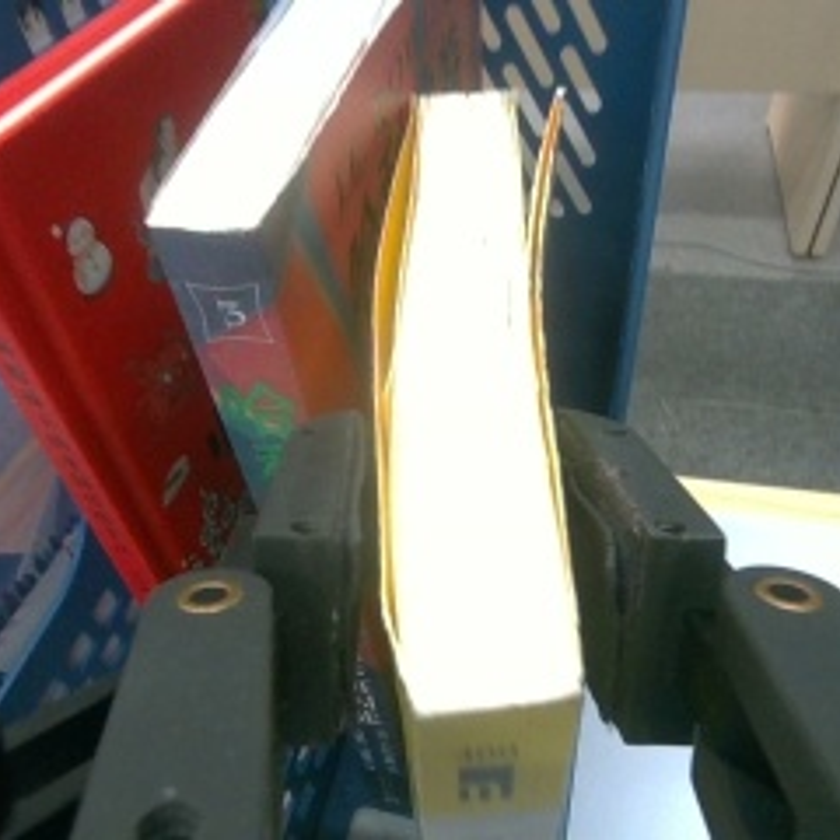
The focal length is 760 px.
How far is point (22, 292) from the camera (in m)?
0.119
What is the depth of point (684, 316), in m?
1.393
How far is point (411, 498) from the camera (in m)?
0.083
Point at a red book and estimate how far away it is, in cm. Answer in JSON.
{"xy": [19, 190], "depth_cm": 11.3}
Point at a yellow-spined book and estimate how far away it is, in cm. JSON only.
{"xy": [477, 589], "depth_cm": 7.5}
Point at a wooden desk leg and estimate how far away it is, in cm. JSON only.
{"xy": [817, 120], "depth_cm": 139.9}
